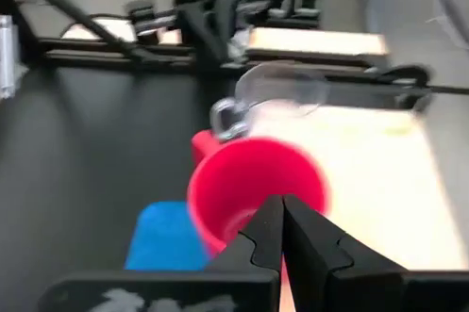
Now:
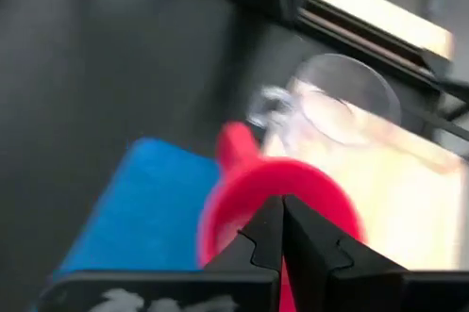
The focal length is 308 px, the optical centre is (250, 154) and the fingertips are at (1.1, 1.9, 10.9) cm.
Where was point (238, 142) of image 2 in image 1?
[202, 144]
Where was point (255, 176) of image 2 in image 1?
[224, 165]
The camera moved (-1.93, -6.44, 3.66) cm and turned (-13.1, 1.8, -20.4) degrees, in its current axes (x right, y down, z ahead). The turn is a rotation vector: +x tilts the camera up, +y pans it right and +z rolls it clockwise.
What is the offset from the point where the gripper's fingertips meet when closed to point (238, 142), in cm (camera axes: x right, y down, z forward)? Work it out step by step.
Same point in image 1: (202, 144)
Lens distortion: small
With the camera's turn undone = (202, 144) rotated by (13.1, -1.8, 20.4) degrees = (210, 54)
Parallax in y = 54 - 142 = -88 px
Pixels from centre = 54 - 154 = -100 px
Depth = (focal length * move down - pixels from centre * move ahead) / parallax = (308 * (-6.44) - (-100) * 3.66) / (-88) = (-1983.52 - (-366)) / (-88) = -1617.52 / (-88) = 18.4 cm
Right of the camera = (x - centre x) * depth / focal length = (238 - 250) * 18.4 / 308 = -0.7 cm
Down from the camera = (y - centre y) * depth / focal length = (142 - 154) * 18.4 / 308 = -0.7 cm
From the fingertips = (right, down, depth) - fingertips = (-0.7, -0.7, 18.4) - (1.1, 1.9, 10.9) = (-1.8, -2.6, 7.5) cm
Between the fingers? no
